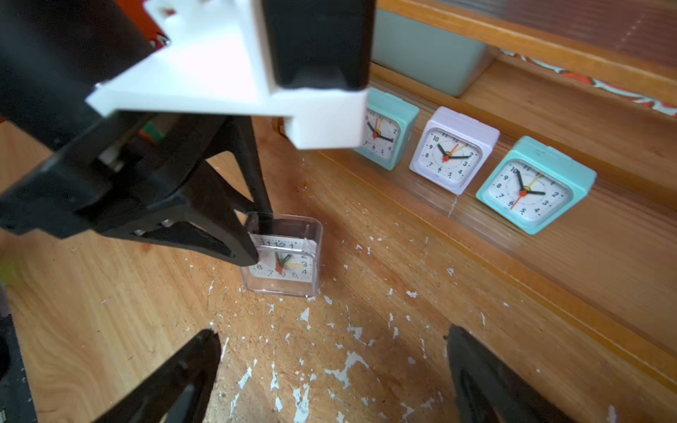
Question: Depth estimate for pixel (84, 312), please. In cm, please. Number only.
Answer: 21.9

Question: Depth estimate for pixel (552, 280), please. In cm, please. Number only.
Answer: 22.1

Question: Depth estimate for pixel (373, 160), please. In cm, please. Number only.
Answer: 27.4

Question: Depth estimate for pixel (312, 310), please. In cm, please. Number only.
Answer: 21.6

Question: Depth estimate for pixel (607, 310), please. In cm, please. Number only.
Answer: 20.9

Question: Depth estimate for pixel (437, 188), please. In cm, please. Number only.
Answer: 27.9

